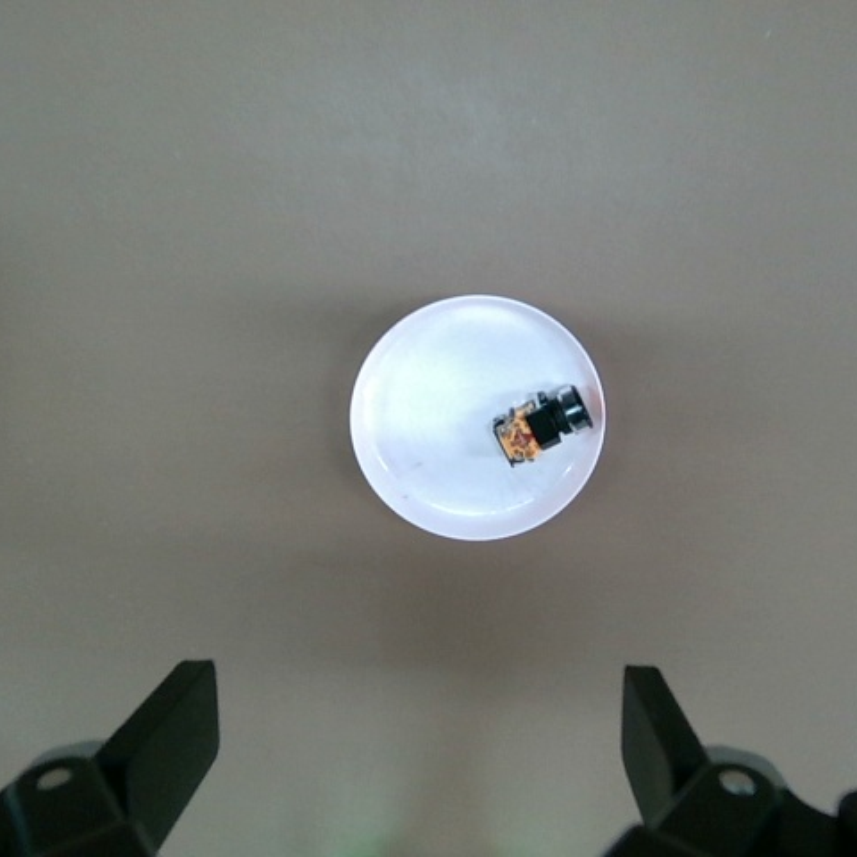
**Is the gripper on the left-hand side of the orange switch?**
Yes

**What camera-frame translation would place the plate at (434, 431) exactly where the orange switch at (538, 427) is (left/right, up/down, forward/back)?**
2.9 inches to the right, 0.1 inches up, 1.2 inches back

